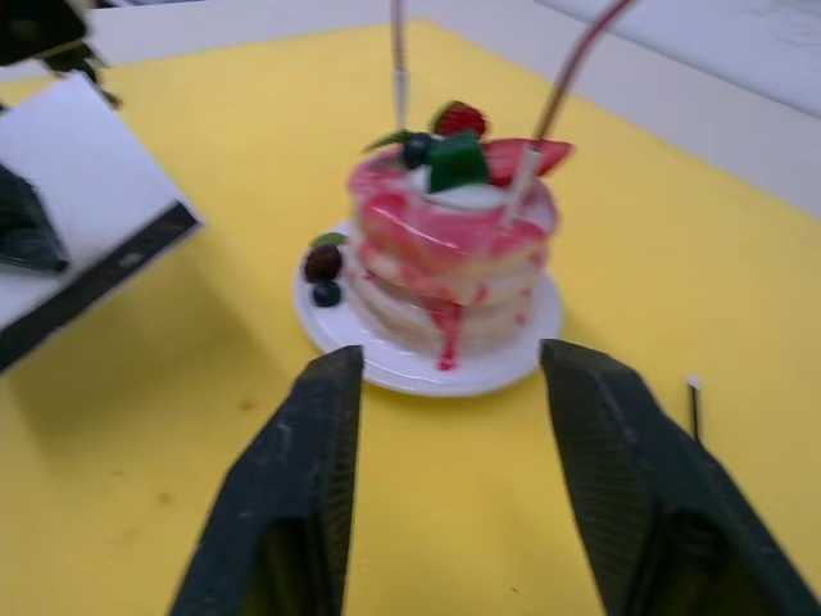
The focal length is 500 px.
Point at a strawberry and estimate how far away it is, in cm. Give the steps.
Position in the image: (457, 118)
Opposite edges: (435, 117), (485, 121)
Apparent span = √((485 − 435)² + (121 − 117)²) = 50 px
Actual span ≈ 2.0 cm
Distance = focal length × actual span ÷ apparent span = 500 × 2.0 ÷ 50 = 20.0 cm
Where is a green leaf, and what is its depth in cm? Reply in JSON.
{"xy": [394, 137], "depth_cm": 19.9}
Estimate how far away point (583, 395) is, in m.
0.077
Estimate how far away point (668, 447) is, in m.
0.064
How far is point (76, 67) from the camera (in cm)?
19.6
